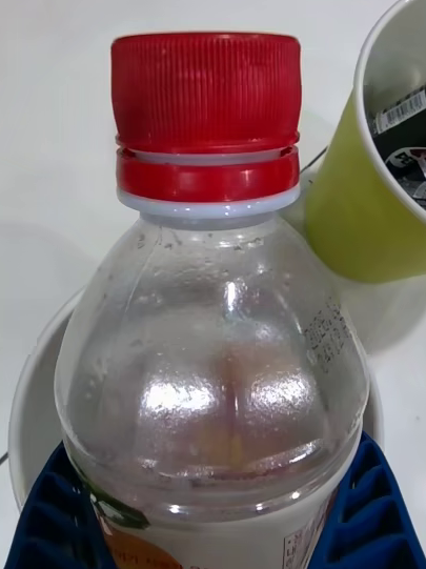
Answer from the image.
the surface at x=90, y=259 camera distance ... 469 mm
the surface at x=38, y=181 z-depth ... 481 mm
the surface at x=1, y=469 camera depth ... 427 mm
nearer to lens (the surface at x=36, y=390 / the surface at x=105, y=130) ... the surface at x=36, y=390
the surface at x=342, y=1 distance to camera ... 554 mm
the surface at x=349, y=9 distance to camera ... 553 mm
